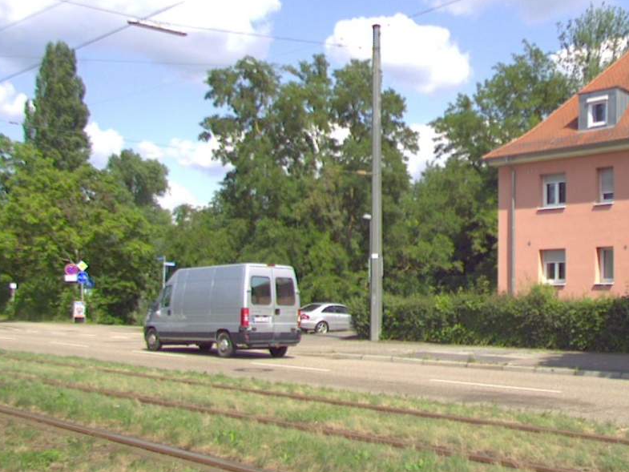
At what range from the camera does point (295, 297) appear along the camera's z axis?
832 inches

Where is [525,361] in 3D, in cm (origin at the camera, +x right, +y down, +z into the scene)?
(518, 298, 1899)

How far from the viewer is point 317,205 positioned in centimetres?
5144

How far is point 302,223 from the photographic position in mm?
51382

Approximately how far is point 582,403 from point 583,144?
62.7 ft

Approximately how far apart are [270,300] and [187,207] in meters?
32.3

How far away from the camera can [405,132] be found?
179 ft

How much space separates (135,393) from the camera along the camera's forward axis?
1121 centimetres

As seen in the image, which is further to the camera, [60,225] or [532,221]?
[60,225]

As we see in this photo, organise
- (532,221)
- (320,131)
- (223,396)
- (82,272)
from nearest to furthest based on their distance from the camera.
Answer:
(223,396) < (532,221) < (82,272) < (320,131)

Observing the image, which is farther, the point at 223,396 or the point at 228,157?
the point at 228,157

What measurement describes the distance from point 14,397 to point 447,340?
16.2 metres

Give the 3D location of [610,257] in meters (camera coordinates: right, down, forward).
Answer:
(10.84, 0.73, 28.11)

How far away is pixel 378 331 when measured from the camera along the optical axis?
2713cm

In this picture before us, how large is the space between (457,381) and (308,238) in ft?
120

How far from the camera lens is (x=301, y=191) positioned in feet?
164

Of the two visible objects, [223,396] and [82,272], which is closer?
[223,396]

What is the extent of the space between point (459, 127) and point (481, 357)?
36538 millimetres

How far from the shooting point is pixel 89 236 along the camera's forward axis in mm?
49266

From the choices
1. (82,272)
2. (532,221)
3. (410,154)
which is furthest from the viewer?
(410,154)

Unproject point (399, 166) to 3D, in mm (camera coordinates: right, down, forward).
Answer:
(5429, -4233, 50120)

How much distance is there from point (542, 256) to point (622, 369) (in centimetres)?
1405

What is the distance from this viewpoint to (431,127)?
59662 millimetres
